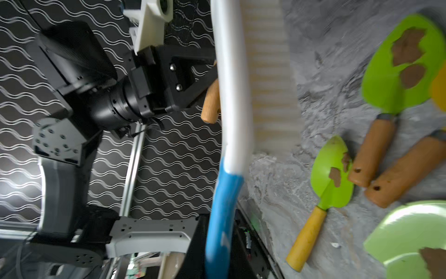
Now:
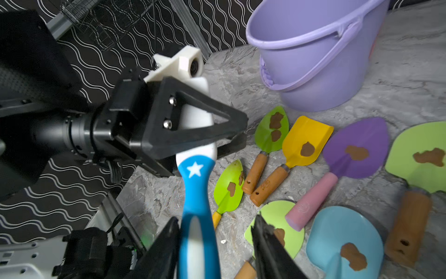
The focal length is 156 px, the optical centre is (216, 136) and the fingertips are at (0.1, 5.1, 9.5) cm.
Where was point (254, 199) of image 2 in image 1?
[372, 197]
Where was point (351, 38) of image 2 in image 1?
out of view
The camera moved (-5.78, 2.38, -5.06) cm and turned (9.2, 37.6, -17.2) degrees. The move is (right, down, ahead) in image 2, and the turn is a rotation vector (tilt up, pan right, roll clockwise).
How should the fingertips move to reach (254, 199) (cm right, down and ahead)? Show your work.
Same point in image 1: (372, 197)
Lens distortion: small
With the camera's turn undone = (372, 197) rotated by (-9.2, -37.6, 17.2) degrees = (221, 228)
Parallax in x = 221 − 254 = -33 px
Pixels from centre = 221 − 216 = 5 px
Depth = (focal length × move right − pixels from centre × move ahead) ÷ parallax = (156 × (-5.78) − 5 × (-5.06)) ÷ (-33) = (-901.68 − (-25.3)) ÷ (-33) = -876.38 ÷ (-33) = 26.6 cm
Right of the camera ≈ 6.6 cm
Down from the camera ≈ 10.0 cm
From the fingertips = (right, down, depth) − fingertips = (6.6, 10.0, 26.6) − (0.1, 5.1, 9.5) = (6.5, 4.9, 17.1) cm
Between the fingers? no
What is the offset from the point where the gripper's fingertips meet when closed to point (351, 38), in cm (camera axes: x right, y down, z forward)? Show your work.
Same point in image 1: out of view, so can't triangulate
Estimated depth ≈ 18.4 cm
Right of the camera ≈ 16.0 cm
Down from the camera ≈ -10.8 cm
From the fingertips = (right, down, depth) − fingertips = (16.0, -10.8, 18.4) − (0.1, 5.1, 9.5) = (15.9, -15.9, 8.9) cm
Between the fingers? no
